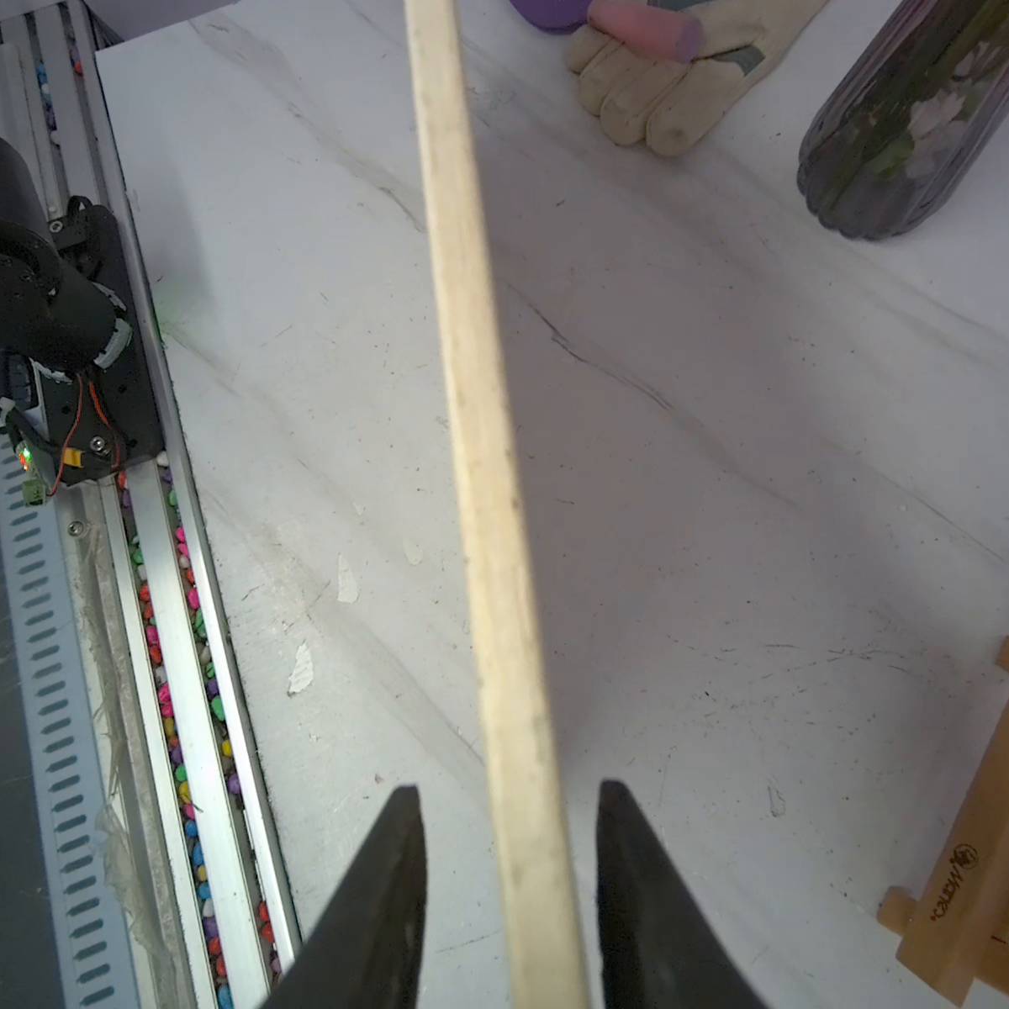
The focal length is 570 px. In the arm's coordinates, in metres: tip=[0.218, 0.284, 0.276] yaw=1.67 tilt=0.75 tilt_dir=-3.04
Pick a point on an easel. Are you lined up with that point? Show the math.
Easel: at (956, 927)
Where the gripper would land if lowered vertically: (503, 815)
Error right in the picture ≈ 0.211 m
Error up in the picture ≈ -0.084 m
Picture right, in the arm's axes = (cos(yaw), sin(yaw)) = (cos(1.67), sin(1.67)) = (-0.099, 0.995)
Picture up, in the arm's axes = (-sin(yaw), cos(yaw)) = (-0.995, -0.099)
Move = error right × picture right + error up × picture up = 0.211 × (-0.099, 0.995) + (-0.084) × (-0.995, -0.099) = (0.063, 0.218) m
Target = tip + move = (0.218, 0.284) + (0.063, 0.218) = (0.281, 0.502) m
Distance to move = √(0.063² + 0.218²) = 0.227 m
Lined up (within 0.02 m)? 0.227 ≥ 0.02, so no
